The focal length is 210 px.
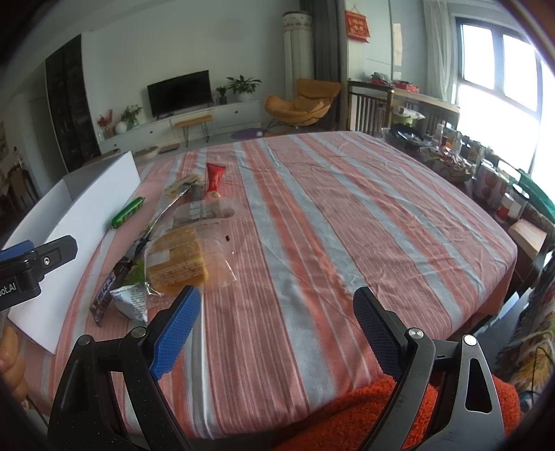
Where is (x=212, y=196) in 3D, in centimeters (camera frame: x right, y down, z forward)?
(-11.2, -5.9, 37.5)

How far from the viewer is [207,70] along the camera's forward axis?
2.208 meters

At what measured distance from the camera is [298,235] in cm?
31.2

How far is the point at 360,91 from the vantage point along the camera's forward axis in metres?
1.966

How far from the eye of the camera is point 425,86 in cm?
220.8

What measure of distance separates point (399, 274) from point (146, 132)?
10.412ft

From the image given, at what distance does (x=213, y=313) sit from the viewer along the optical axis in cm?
22.0

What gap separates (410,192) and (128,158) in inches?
26.91

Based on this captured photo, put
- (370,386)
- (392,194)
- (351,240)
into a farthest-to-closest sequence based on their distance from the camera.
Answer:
(392,194) > (351,240) > (370,386)

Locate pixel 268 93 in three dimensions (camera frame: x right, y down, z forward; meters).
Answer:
(-0.090, -1.937, 2.620)

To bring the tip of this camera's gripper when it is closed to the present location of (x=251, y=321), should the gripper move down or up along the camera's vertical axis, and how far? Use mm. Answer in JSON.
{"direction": "down", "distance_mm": 62}

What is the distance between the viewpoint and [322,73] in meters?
2.191

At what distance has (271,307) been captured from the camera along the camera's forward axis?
8.85 inches

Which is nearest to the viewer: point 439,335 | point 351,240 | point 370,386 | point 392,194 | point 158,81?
point 370,386

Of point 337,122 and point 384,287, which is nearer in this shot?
point 384,287

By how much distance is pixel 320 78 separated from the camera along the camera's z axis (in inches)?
88.94

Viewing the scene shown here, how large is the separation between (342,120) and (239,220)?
2622mm

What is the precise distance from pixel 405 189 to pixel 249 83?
2.887 metres

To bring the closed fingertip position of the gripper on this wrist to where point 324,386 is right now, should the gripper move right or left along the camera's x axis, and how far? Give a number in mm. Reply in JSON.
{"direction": "right", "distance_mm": 44}

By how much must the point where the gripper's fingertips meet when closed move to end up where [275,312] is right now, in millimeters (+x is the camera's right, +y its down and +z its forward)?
(0, 53, 91)

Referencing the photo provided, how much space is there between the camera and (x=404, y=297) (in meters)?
0.215

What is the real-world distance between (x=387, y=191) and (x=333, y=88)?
2.316 metres

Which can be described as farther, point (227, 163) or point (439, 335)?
point (227, 163)

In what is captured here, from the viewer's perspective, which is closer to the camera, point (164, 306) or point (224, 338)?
point (224, 338)

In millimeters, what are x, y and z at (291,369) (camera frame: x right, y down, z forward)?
(16, 131, 169)

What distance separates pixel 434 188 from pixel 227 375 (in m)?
0.554

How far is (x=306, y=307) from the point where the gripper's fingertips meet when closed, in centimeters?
11.0
